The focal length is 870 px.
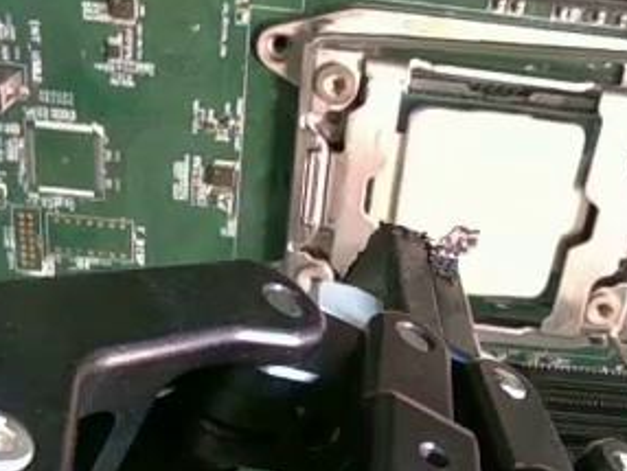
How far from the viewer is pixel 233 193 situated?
20.1cm

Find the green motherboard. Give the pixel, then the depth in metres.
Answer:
(75,141), 0.196 metres

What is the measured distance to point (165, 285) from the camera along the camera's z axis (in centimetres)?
10.4

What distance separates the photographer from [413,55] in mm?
185

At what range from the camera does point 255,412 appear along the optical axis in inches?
4.21

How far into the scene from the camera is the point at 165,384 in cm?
9.7

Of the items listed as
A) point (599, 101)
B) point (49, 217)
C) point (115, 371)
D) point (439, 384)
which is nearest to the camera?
point (115, 371)

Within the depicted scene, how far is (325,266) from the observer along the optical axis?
0.20m

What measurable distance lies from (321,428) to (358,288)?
44 millimetres

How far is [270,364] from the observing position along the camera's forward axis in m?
0.11

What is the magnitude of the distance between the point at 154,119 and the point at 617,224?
10.4 centimetres

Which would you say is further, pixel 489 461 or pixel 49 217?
pixel 49 217

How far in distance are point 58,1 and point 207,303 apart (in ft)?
0.34

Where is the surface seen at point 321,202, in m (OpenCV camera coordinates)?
(0.002, -0.007, 0.195)

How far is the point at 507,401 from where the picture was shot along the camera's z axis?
11.7 centimetres

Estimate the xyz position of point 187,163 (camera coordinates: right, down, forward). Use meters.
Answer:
(-0.028, -0.016, 0.198)

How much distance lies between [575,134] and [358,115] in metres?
0.05

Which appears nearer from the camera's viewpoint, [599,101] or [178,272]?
[178,272]
